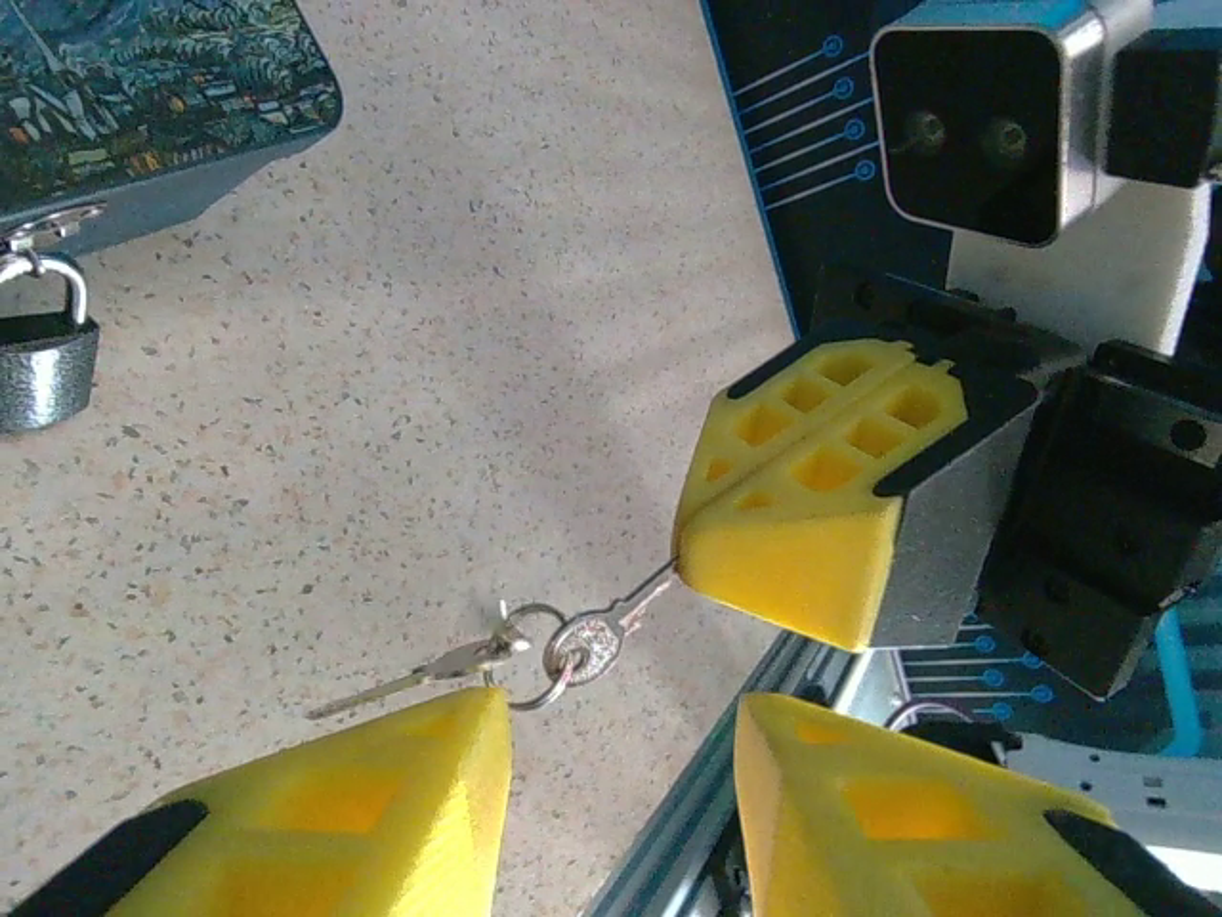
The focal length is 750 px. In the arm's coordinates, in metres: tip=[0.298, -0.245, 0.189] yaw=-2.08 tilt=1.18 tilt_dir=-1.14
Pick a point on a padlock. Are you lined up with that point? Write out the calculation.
Padlock: pixel (48, 352)
Spot straight below the gripper: (63, 728)
Gap right in the image: about -0.035 m
Gap up in the image: about 0.085 m
Image right, in the arm's axes = (cos(yaw), sin(yaw)) = (cos(-2.08), sin(-2.08)) = (-0.487, -0.873)
Image up, in the arm's axes = (-sin(yaw), cos(yaw)) = (0.873, -0.487)
Move = gap right * image right + gap up * image up = -0.035 * (-0.487, -0.873) + 0.085 * (0.873, -0.487) = (0.091, -0.011) m
Target = tip + move = (0.298, -0.245) + (0.091, -0.011) = (0.389, -0.256) m
Length of the move = sqrt(0.091^2 + (-0.011)^2) = 0.092 m
Lined up (within 0.02 m)? 0.092 >= 0.02, so no
